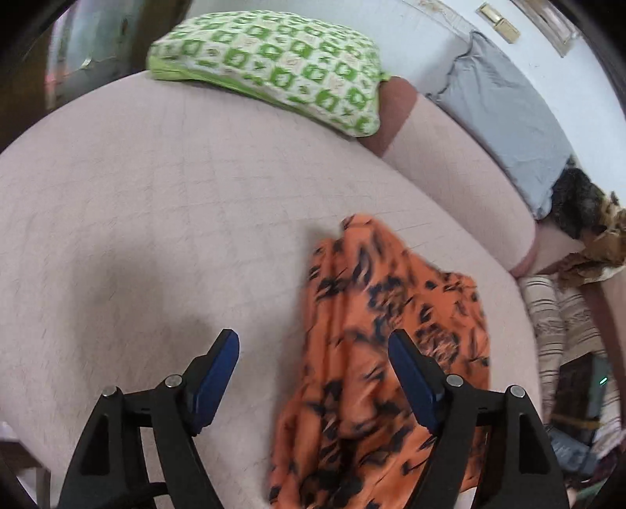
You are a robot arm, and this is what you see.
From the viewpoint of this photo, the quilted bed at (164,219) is 0.178 m away.
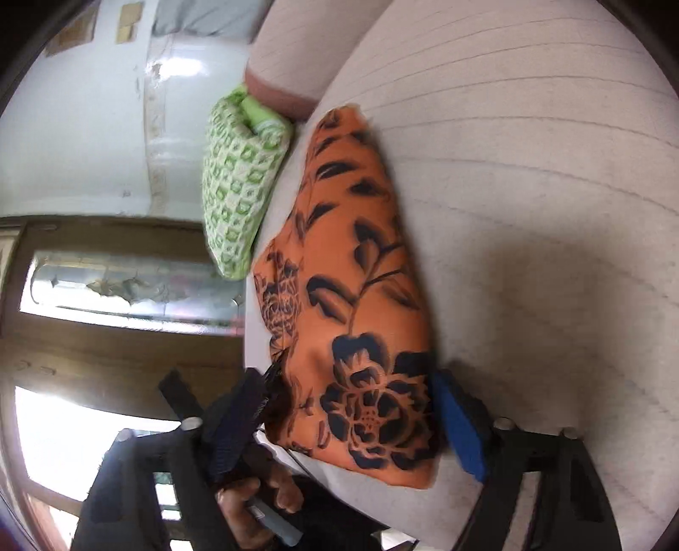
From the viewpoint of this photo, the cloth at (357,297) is 0.132 m away.
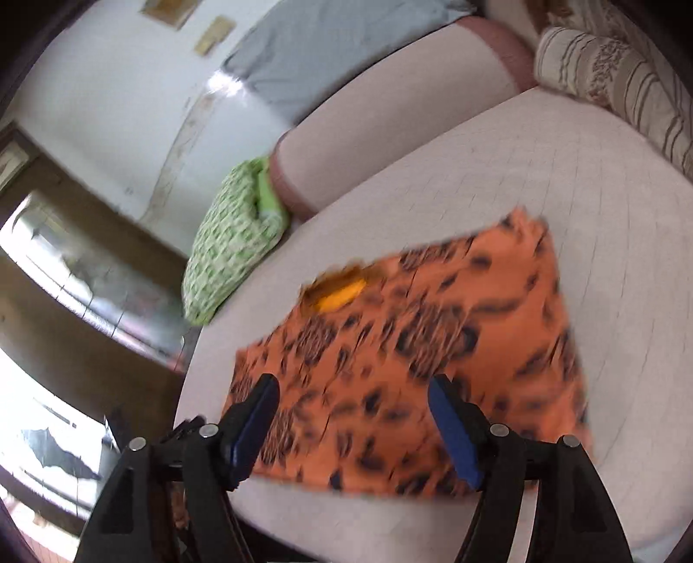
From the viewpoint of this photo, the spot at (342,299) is 0.361 m away.
